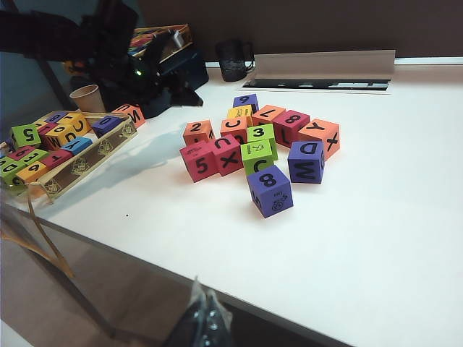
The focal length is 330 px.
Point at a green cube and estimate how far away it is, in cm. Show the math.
Pixel: (256, 153)
Opposite edges: (242, 160), (271, 153)
Size in pixels = sqrt((271 - 242)^2 + (160 - 153)^2) = 30 px
Actual size: about 5.1 cm
Distance from the camera = focal length * actual size / size in pixels = 330 * 5.1 / 30 = 56.1 cm
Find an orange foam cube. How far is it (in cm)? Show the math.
Pixel: (235, 126)
Opposite edges: (221, 130), (246, 130)
Size in pixels = 246 - 221 = 25 px
Actual size: about 5.0 cm
Distance from the camera = focal length * actual size / size in pixels = 330 * 5.0 / 25 = 66.0 cm
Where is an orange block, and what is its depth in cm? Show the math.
Pixel: (322, 130)
Opposite edges: (308, 123), (339, 148)
Size in pixels = sqrt((339 - 308)^2 + (148 - 123)^2) = 40 px
Actual size: about 6.9 cm
Distance from the camera = focal length * actual size / size in pixels = 330 * 6.9 / 40 = 56.9 cm
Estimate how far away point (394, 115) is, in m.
0.638
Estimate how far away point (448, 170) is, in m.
0.494
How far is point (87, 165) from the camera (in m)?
0.722
